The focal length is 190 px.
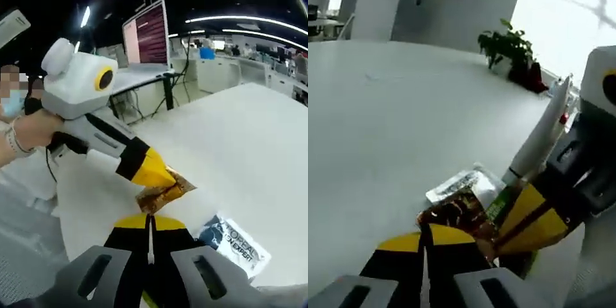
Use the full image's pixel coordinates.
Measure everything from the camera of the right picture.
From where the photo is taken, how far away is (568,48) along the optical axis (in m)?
1.858

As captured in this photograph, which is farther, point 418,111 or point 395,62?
point 395,62

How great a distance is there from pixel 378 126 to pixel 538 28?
2603 mm

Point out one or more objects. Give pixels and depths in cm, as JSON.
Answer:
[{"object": "potted plant", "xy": [511, 47], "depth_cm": 94.4}, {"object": "white tube", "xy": [539, 135], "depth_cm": 22.5}, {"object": "white table", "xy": [309, 149], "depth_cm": 18.4}]

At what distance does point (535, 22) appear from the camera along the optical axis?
193.2cm

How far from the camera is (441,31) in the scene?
102.32 inches

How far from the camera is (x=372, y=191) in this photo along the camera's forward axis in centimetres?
18.8

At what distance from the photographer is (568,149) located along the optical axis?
0.453 ft

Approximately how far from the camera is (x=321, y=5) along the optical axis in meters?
3.052

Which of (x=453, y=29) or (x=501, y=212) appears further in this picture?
(x=453, y=29)

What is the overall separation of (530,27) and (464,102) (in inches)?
92.55

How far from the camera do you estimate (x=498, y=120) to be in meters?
0.477

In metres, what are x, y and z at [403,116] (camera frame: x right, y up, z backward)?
(-0.107, 0.069, -0.327)

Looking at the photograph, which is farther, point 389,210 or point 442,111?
point 442,111

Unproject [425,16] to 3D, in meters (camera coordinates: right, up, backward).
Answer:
(-0.509, 2.388, -2.585)

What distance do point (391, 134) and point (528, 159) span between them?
208 mm

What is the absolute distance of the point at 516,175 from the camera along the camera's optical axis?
0.263 meters

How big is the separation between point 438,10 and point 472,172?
3238mm
